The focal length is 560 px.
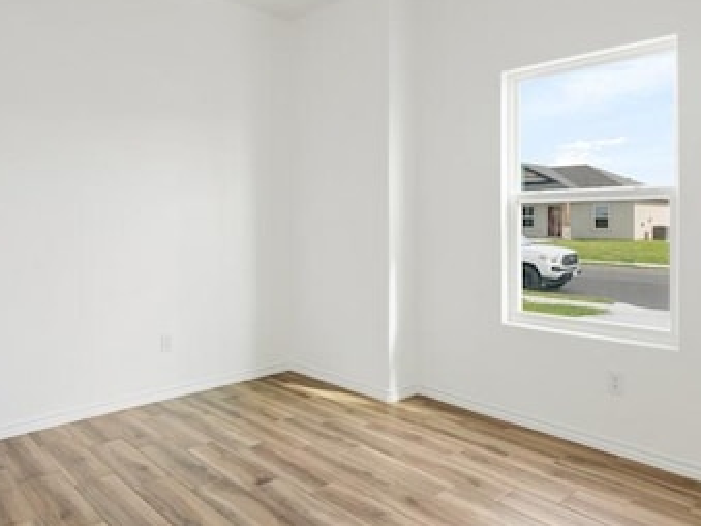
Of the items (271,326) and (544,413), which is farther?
(271,326)

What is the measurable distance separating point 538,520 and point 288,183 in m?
2.95

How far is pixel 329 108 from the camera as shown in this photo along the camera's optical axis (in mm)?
4163

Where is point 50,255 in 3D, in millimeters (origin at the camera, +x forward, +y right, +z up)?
(3228, -1788, 48)

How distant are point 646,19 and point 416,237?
1.85 meters

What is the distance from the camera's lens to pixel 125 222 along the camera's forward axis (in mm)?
3559

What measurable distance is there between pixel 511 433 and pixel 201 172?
8.58 feet

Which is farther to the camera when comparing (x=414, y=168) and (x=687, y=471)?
(x=414, y=168)

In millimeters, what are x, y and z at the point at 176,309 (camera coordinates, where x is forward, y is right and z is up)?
(3882, -1219, -313)

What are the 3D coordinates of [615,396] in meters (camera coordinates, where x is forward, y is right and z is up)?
(3.15, 1.37, -0.68)

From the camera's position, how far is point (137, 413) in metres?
3.57

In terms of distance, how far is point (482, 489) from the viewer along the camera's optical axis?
2.73 meters

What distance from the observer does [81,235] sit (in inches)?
132

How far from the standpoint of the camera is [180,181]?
3839 millimetres

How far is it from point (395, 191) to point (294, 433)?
1683mm

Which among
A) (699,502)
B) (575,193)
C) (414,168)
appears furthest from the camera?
(414,168)

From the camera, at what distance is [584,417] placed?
327 centimetres

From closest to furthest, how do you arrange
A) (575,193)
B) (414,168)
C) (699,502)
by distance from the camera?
(699,502), (575,193), (414,168)

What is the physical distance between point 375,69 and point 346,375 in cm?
219

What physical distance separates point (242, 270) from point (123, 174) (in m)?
1.18

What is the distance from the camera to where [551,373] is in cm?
339

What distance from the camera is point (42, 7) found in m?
3.06

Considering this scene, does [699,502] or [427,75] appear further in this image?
[427,75]
